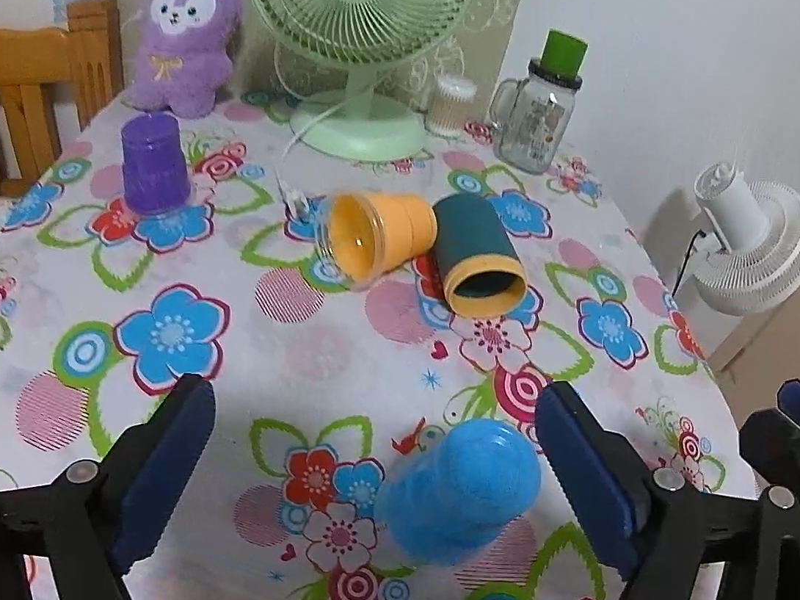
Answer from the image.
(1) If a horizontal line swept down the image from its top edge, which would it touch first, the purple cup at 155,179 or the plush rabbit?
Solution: The plush rabbit.
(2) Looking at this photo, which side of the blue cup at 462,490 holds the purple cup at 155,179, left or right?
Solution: Left.
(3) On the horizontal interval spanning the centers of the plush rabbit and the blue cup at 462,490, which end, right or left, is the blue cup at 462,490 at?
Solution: Right.
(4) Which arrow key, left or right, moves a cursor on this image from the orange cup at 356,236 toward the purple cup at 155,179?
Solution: Left.
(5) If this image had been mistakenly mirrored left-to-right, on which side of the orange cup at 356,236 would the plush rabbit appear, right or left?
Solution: Right.
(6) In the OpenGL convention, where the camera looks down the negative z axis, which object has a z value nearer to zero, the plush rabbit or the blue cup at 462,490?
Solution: The blue cup.
